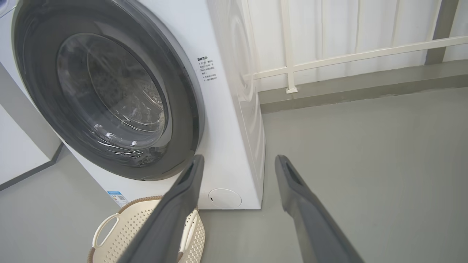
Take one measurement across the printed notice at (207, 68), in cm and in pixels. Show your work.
Real span ≈ 4.6 cm
Edges: (204, 56), (210, 80)
Span in pixels = √((210 − 204)² + (80 − 56)²) = 25 px
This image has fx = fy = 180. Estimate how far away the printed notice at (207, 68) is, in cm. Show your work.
Depth = focal length × real span ÷ span in pixels = 180 × 4.6 ÷ 25 = 33.1 cm
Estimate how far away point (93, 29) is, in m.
0.332
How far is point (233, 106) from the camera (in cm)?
38.7
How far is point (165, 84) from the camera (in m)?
0.347
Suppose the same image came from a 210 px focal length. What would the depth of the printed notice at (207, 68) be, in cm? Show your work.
Depth = focal length × real span ÷ span in pixels = 210 × 4.6 ÷ 25 = 38.6 cm
